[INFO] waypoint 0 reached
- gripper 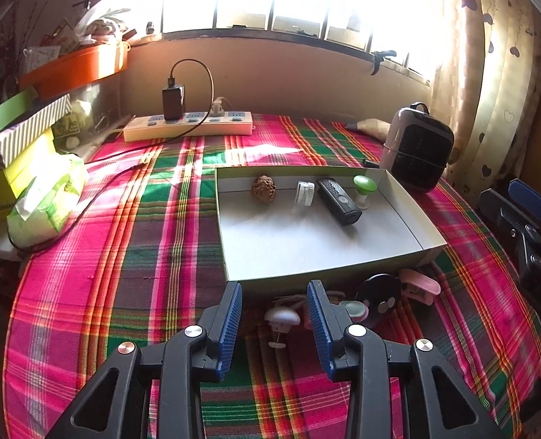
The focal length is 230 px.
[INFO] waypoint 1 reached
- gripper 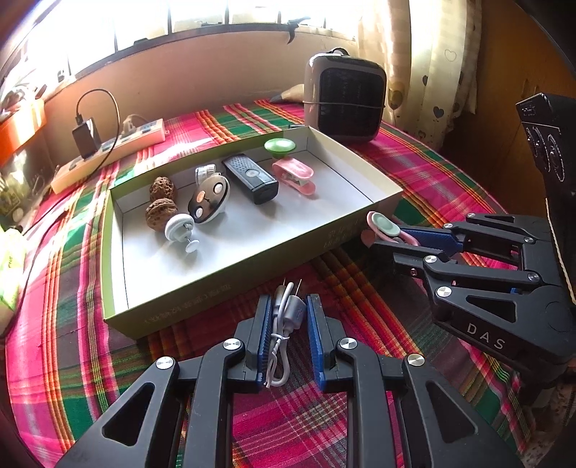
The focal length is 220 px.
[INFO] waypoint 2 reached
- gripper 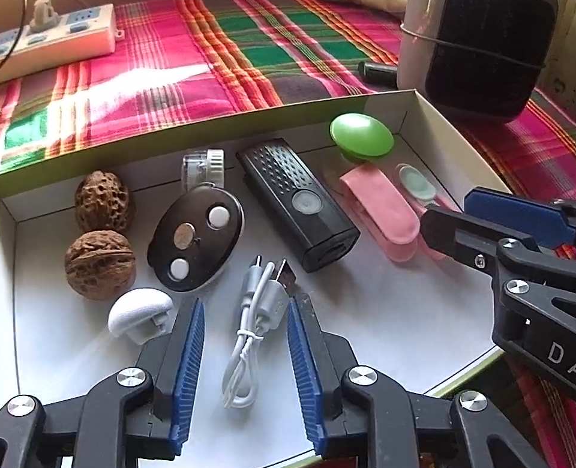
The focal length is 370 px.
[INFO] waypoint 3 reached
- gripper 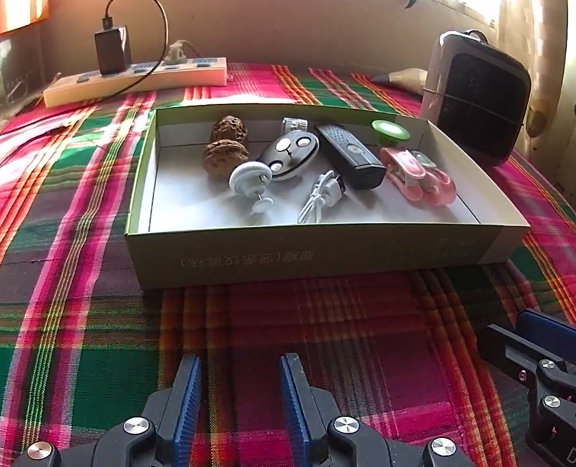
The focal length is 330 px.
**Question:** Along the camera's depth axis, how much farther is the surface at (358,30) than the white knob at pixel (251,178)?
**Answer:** 33.8 cm.

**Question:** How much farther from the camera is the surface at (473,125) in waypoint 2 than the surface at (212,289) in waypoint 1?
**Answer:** 13.5 cm.

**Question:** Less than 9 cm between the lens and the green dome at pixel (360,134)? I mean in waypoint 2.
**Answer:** No.

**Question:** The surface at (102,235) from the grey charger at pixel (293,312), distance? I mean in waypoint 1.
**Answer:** 15.0 cm.

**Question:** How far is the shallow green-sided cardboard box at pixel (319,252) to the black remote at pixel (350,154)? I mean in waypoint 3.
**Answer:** 9.9 cm.

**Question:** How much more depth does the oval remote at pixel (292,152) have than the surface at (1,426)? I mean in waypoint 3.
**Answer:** 13.3 cm.

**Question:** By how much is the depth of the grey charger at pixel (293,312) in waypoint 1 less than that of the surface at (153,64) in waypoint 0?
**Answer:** 31.2 cm.

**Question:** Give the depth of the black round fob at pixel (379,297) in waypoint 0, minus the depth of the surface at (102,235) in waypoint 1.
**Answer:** 4.2 cm.

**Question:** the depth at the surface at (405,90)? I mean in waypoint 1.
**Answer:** 36.6 cm.

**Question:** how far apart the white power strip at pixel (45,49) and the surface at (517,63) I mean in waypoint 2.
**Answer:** 37.1 cm.

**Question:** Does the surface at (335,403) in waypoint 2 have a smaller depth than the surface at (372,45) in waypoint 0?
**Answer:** Yes.

